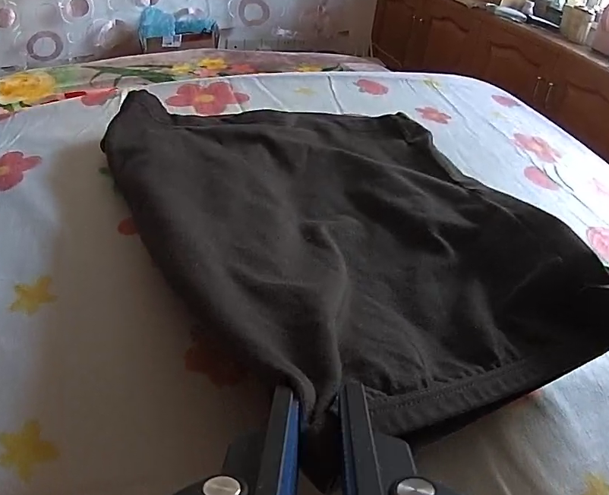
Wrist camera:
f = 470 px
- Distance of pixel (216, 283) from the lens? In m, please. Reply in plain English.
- Somewhere near 0.174 m.
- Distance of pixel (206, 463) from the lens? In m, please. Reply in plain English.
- Somewhere near 0.149 m.
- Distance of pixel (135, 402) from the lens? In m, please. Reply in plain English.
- Somewhere near 0.164 m.
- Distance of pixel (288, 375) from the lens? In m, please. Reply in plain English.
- Somewhere near 0.135 m.
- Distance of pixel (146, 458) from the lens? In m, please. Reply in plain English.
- Somewhere near 0.147 m.
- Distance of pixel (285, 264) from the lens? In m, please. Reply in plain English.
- Somewhere near 0.189 m.
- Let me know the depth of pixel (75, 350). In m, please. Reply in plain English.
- Close to 0.179 m.
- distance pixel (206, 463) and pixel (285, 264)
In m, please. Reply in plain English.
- My estimate is 0.083 m.
